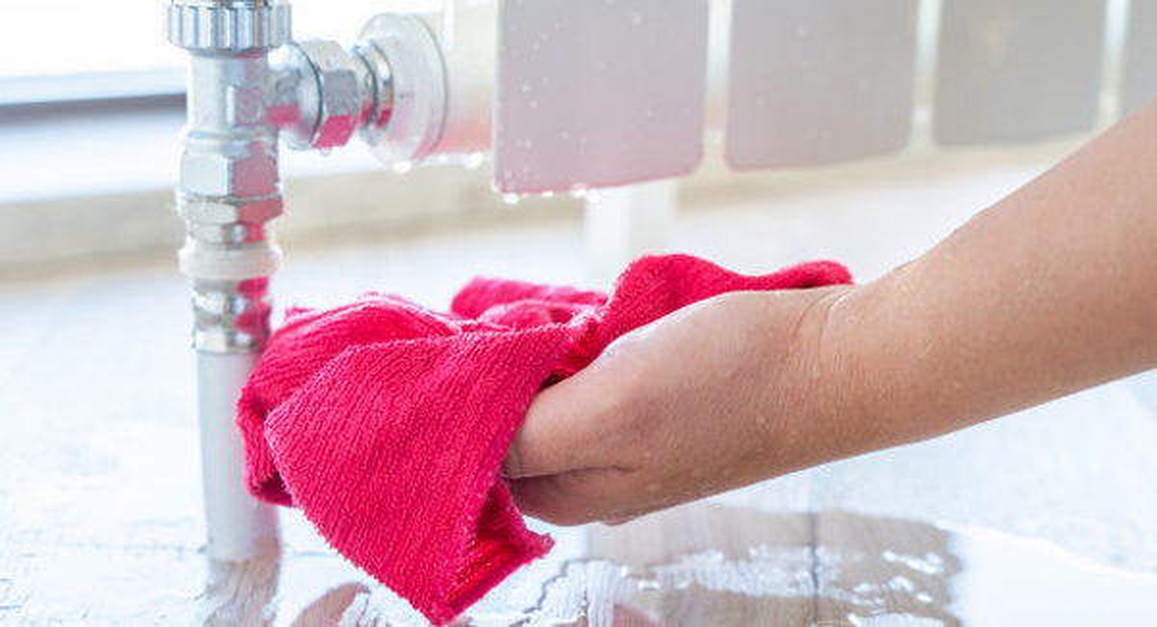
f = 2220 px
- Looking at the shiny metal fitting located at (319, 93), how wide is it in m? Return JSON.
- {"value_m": 0.030}
